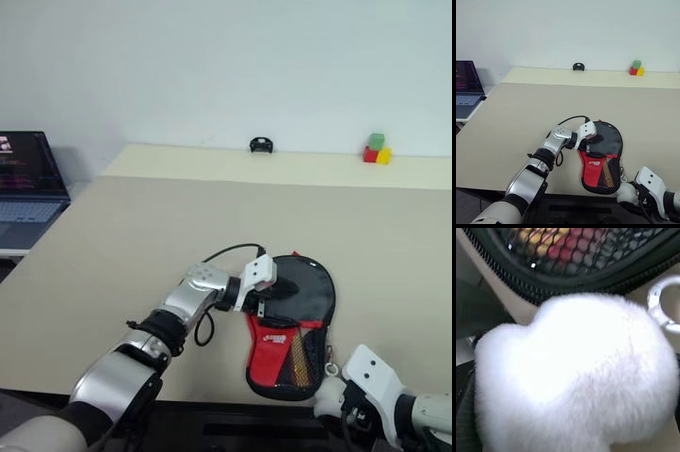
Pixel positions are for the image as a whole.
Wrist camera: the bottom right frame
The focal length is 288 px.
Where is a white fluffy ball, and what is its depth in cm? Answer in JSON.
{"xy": [575, 391], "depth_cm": 7.1}
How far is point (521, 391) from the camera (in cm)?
7.3
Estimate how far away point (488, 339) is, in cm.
8.9
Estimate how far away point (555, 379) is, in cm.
7.2
